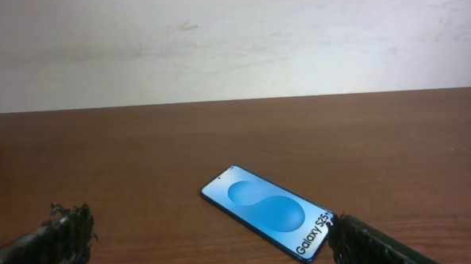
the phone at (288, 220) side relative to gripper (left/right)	right
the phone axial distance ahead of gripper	152 mm
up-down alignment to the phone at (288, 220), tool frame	down: 146 mm
